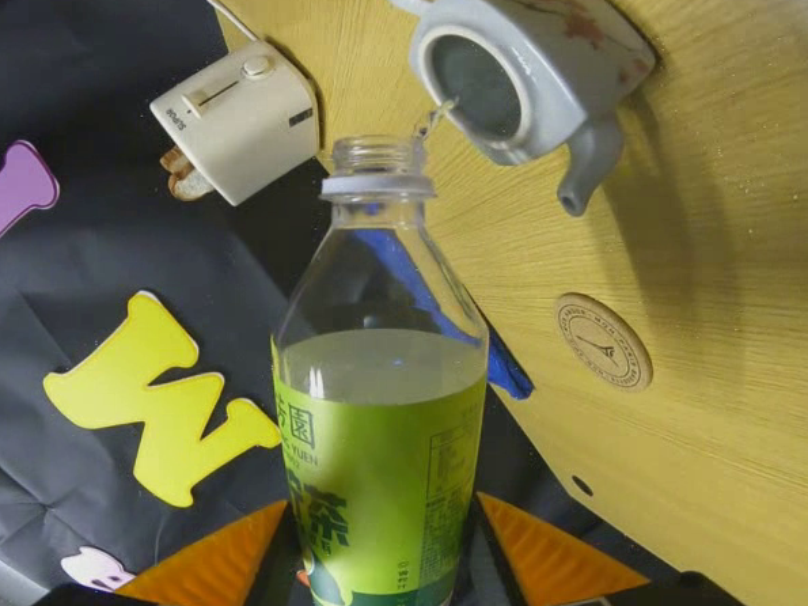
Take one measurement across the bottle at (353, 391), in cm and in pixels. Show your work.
True size ≈ 5.1 cm
Opposite edges: (276, 391), (484, 391)
Size in pixels = 484 − 276 = 208 px
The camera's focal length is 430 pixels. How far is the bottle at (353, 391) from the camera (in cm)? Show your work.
Depth = focal length × true size / size in pixels = 430 × 5.1 / 208 = 10.5 cm
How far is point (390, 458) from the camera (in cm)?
9.6
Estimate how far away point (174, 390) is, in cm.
60.5
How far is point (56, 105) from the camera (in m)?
0.438
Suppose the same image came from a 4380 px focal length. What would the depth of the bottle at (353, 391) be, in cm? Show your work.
Depth = focal length × true size / size in pixels = 4380 × 5.1 / 208 = 107.4 cm
